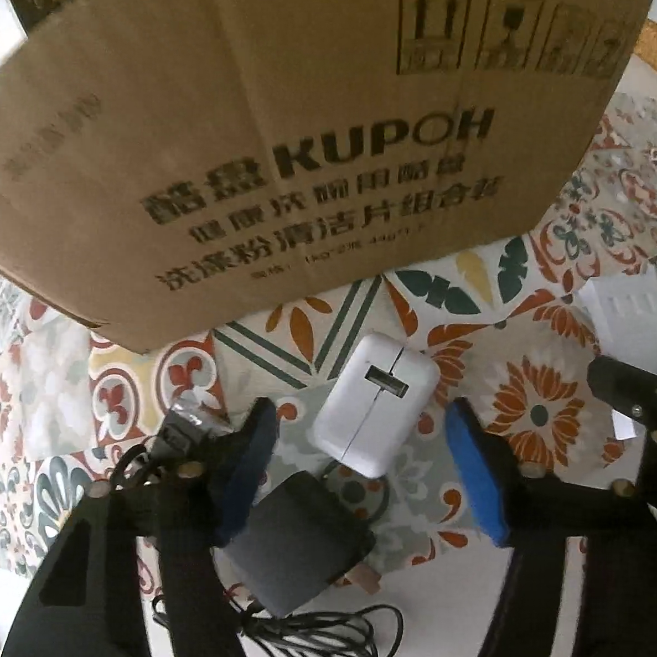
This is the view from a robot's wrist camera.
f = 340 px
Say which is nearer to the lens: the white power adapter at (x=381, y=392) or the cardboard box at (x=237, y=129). cardboard box
